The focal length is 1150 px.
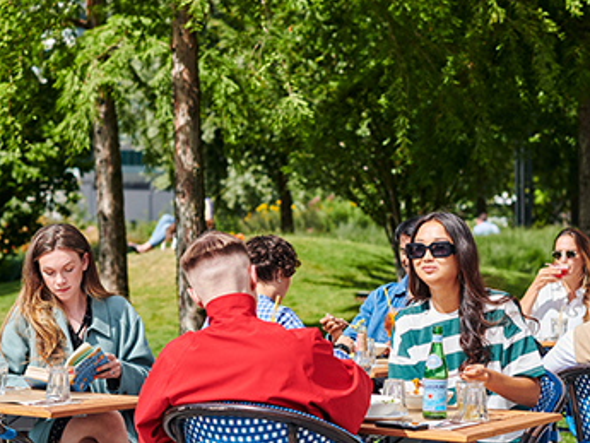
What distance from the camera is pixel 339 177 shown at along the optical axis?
20.0 meters

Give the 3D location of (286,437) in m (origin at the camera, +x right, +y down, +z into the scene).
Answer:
(-0.03, 0.64, 3.40)

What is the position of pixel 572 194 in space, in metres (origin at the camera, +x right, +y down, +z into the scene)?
(4.91, -0.48, 20.55)

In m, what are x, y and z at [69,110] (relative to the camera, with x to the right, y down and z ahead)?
(-2.06, -1.01, 10.52)

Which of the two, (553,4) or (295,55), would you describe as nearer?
(295,55)

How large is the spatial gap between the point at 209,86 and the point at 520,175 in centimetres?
1957

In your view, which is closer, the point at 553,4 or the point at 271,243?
the point at 271,243

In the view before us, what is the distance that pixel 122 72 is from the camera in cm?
1021

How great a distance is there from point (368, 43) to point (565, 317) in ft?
21.2

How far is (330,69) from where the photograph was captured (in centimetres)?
1680

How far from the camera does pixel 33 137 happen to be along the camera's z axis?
21.4 meters

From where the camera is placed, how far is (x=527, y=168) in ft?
93.4

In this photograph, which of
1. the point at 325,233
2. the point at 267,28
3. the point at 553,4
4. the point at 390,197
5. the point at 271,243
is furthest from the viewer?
the point at 325,233

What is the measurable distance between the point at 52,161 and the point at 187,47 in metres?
12.9

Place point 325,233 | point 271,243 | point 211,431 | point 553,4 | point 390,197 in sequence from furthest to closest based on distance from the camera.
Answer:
point 325,233 → point 390,197 → point 553,4 → point 271,243 → point 211,431

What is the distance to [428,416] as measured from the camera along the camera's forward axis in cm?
405

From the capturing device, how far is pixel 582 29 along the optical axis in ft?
48.1

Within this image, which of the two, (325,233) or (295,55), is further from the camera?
(325,233)

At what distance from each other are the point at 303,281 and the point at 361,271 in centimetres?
174

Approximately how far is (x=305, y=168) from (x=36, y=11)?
409 inches

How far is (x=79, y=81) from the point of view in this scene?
1032 cm

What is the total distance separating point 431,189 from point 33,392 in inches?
600

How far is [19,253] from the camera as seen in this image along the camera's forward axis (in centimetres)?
2642
